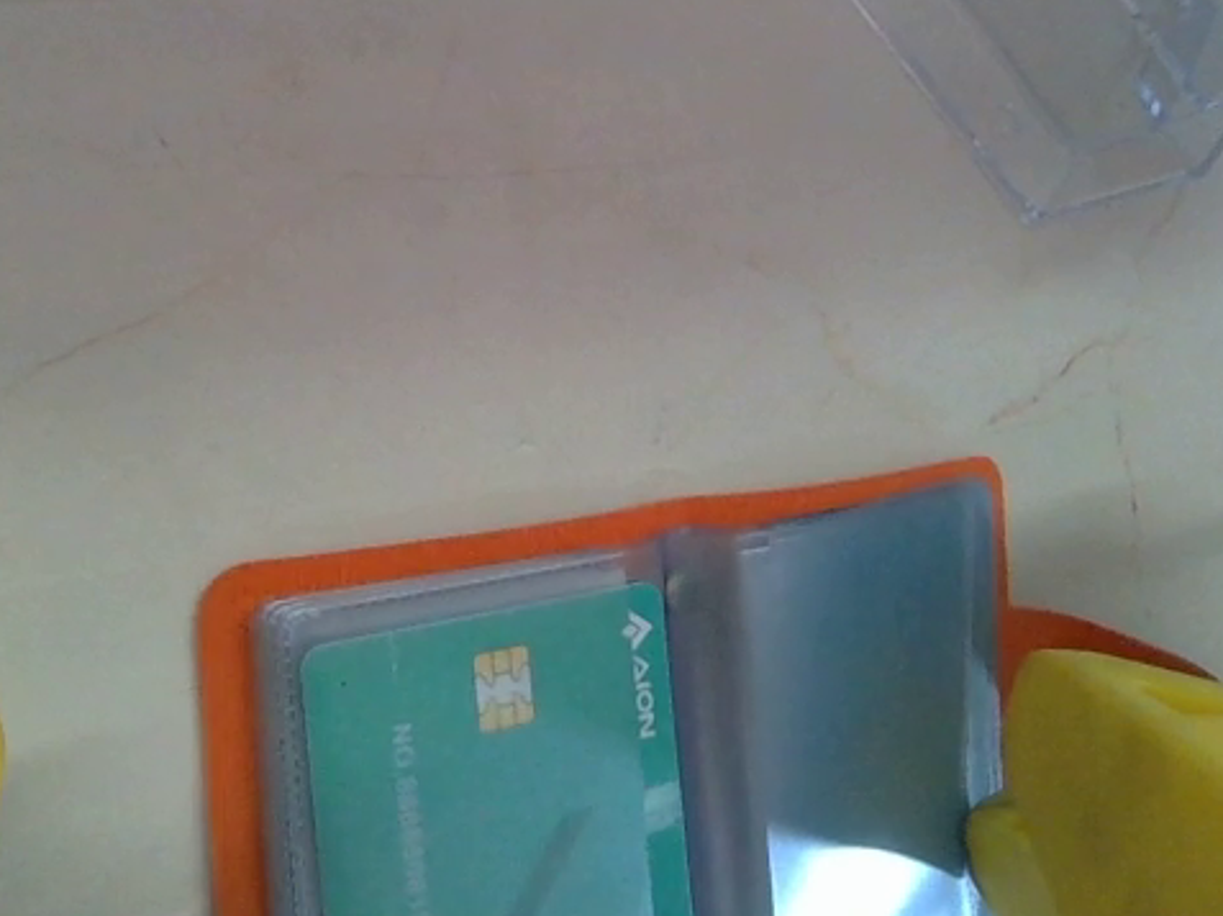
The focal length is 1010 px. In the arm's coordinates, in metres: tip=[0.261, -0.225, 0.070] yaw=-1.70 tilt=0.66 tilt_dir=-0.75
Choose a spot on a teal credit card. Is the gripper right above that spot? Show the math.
Teal credit card: at (493, 755)
Spot straight below the gripper: (355, 615)
Offset right in the image ≈ 0.019 m
Offset up in the image ≈ -0.021 m
Image right, in the arm's axes = (cos(yaw), sin(yaw)) = (cos(-1.70), sin(-1.70)) = (-0.129, -0.992)
Image up, in the arm's axes = (-sin(yaw), cos(yaw)) = (0.992, -0.129)
Move = offset right × image right + offset up × image up = 0.019 × (-0.129, -0.992) + (-0.021) × (0.992, -0.129) = (-0.023, -0.016) m
New position = tip + move = (0.261, -0.225) + (-0.023, -0.016) = (0.238, -0.241) m
Length of the move = √((-0.023)² + (-0.016)²) = 0.028 m
Lined up (within 0.02 m)? 0.028 ≥ 0.02, so no
